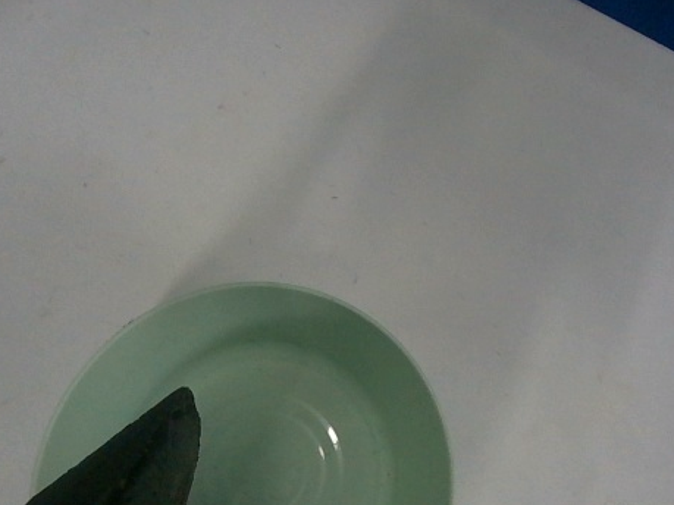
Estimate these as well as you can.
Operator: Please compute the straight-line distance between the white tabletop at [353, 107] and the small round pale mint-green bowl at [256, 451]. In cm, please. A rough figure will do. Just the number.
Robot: 15
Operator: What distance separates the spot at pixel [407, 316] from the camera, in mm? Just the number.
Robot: 232
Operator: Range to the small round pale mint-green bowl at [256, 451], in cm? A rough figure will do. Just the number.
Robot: 21
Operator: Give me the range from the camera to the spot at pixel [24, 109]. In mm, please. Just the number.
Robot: 244
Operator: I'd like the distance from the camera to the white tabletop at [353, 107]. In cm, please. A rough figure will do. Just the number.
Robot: 26
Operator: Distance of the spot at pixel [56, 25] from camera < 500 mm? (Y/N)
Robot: Y
